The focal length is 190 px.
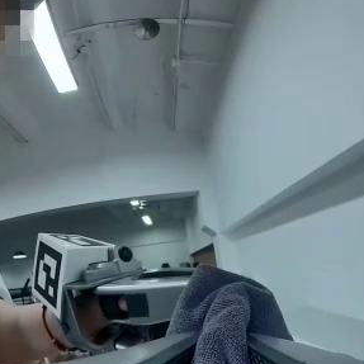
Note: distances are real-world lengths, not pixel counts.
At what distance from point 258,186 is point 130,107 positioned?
88.84 inches

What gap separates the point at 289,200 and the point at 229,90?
49.55 inches

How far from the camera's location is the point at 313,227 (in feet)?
2.97

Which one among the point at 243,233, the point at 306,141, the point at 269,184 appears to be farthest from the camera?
the point at 243,233

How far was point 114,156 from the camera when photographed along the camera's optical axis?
2.89 metres

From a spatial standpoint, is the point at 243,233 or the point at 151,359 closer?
the point at 151,359

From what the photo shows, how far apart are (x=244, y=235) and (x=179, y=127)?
194.3 centimetres

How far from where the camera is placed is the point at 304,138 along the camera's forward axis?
816 mm

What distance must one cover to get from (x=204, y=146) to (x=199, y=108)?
58.8 centimetres

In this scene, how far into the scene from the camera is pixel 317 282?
0.81 metres

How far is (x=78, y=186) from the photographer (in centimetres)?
266.5

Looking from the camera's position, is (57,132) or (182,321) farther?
(57,132)

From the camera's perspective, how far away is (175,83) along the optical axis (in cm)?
227.3

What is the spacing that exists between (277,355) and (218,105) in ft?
7.84

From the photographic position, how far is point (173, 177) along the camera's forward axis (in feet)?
9.29

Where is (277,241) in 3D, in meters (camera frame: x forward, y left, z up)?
(1.317, -0.738, -0.440)

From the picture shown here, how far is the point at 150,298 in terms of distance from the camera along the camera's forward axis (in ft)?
0.41

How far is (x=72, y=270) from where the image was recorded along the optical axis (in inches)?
6.24

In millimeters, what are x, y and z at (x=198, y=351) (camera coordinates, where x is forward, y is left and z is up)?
(66, -4, -78)

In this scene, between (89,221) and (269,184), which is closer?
(269,184)

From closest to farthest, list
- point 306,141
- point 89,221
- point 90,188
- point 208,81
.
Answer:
point 306,141 → point 208,81 → point 90,188 → point 89,221

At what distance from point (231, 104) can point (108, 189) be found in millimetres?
1874

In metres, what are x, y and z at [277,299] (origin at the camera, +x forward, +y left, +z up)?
(1.246, -0.779, -0.956)
